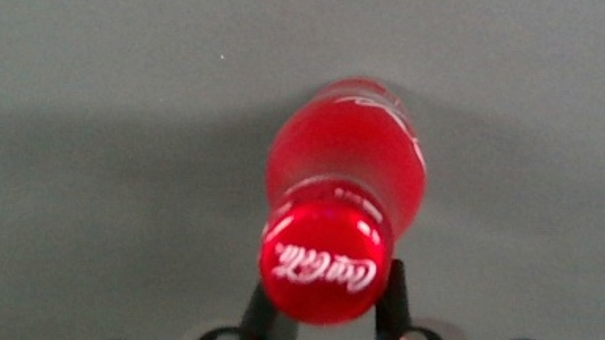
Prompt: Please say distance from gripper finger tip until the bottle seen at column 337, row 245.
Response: Around 1.4 in, I'd say.

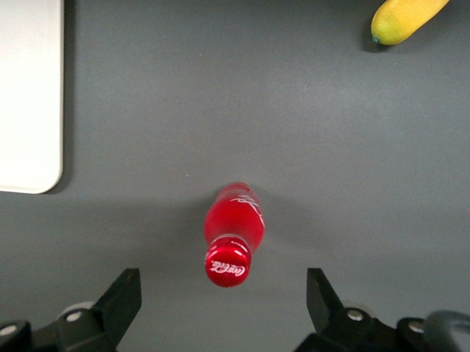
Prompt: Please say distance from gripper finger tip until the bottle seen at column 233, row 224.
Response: Around 2.2 in, I'd say.

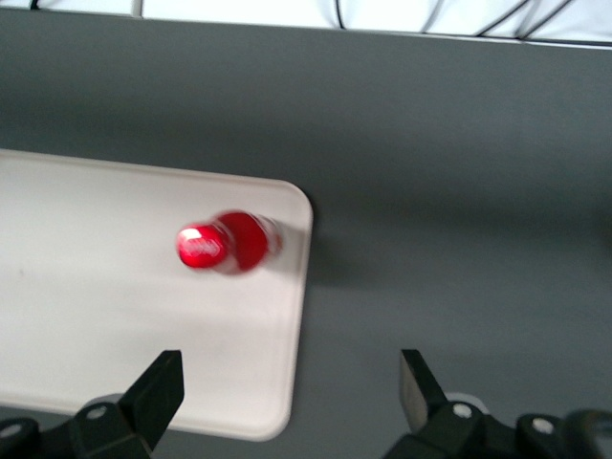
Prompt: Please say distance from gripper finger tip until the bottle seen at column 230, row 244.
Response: Around 3.7 in, I'd say.

